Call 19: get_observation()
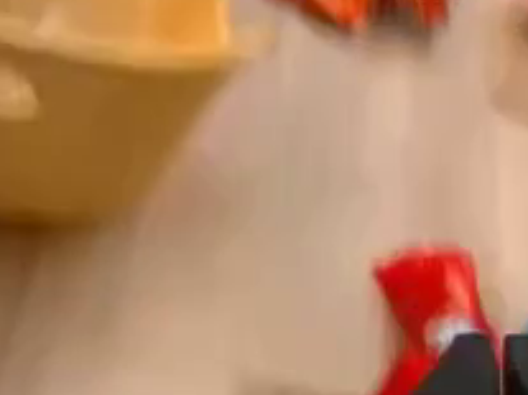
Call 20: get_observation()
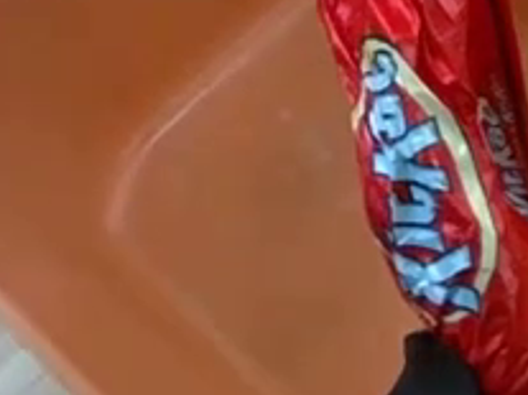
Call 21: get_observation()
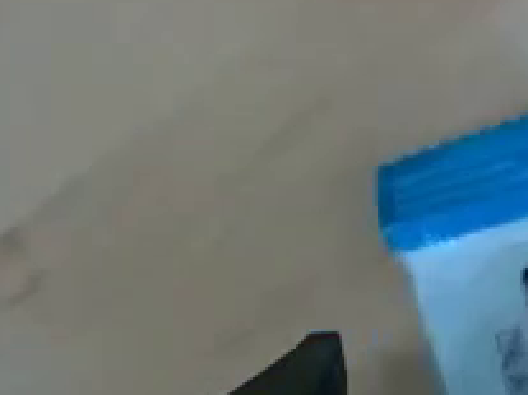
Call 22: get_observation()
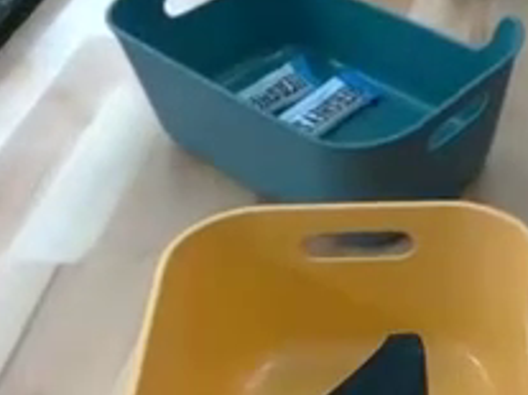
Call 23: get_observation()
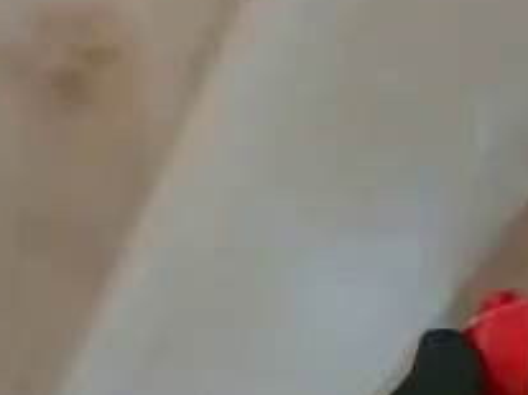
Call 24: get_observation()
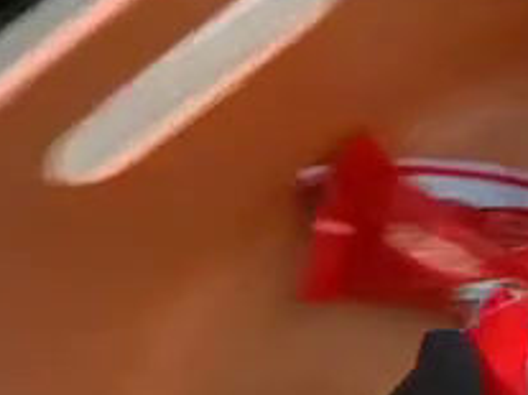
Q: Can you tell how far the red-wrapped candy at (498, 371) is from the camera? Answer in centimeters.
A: 9.2 centimeters
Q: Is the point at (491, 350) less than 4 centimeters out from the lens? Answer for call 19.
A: No
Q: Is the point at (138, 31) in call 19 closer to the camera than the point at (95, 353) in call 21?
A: No
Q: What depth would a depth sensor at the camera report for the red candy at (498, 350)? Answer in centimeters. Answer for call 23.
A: 9.5 centimeters
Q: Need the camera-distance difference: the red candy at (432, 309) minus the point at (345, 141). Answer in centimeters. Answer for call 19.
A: -4.7 centimeters
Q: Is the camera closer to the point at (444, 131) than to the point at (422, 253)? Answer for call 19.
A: No
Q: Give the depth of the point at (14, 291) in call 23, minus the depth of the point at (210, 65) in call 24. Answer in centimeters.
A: 2.1 centimeters
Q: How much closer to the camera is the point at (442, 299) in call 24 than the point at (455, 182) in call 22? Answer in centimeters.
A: 27.7 centimeters
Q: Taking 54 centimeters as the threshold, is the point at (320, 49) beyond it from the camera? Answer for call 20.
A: No
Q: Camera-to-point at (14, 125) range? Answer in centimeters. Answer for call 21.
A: 11.6 centimeters
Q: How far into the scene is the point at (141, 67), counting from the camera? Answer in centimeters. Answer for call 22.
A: 45.7 centimeters
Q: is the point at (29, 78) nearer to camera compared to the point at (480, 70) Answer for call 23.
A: No
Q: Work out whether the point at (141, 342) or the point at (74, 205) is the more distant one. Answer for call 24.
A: The point at (141, 342)
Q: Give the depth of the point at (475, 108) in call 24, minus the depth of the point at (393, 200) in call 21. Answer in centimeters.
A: 4.9 centimeters
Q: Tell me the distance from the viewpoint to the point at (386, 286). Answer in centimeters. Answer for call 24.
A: 14.6 centimeters
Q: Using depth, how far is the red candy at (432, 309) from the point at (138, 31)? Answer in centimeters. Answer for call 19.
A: 13.1 centimeters
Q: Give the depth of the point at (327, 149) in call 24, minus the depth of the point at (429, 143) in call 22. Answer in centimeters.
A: -22.8 centimeters
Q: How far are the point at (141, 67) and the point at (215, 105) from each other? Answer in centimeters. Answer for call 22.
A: 6.4 centimeters
